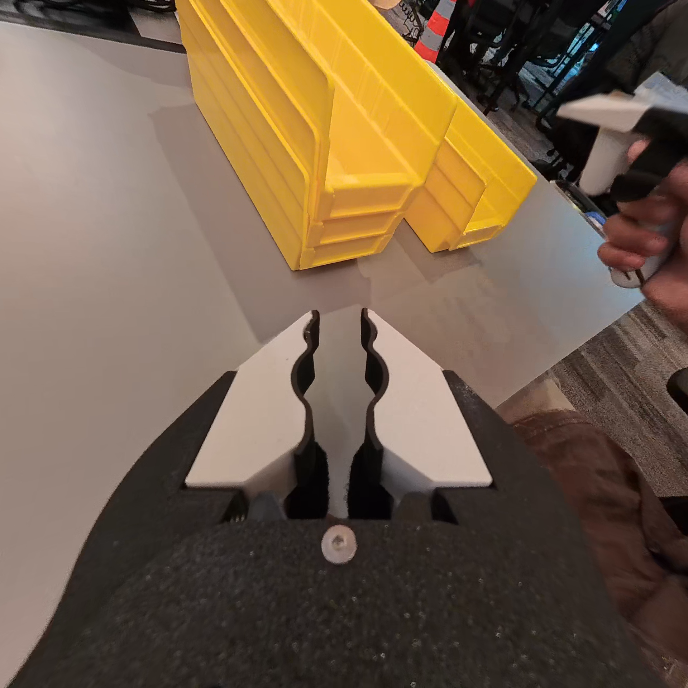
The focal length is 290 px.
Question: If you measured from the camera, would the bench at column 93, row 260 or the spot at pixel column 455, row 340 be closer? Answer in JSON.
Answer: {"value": "bench at column 93, row 260"}

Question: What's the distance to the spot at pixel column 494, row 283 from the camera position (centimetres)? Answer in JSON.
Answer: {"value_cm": 38}

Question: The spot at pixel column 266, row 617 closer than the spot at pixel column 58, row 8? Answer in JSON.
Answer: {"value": true}

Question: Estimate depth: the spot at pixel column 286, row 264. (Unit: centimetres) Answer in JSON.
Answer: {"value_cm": 28}

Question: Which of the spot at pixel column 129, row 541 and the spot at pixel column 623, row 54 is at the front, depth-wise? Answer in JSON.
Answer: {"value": "spot at pixel column 129, row 541"}

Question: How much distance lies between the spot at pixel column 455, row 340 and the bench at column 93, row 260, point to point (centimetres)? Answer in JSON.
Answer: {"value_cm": 33}

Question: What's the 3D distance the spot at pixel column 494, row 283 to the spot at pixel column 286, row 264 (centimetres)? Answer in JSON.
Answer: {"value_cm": 27}

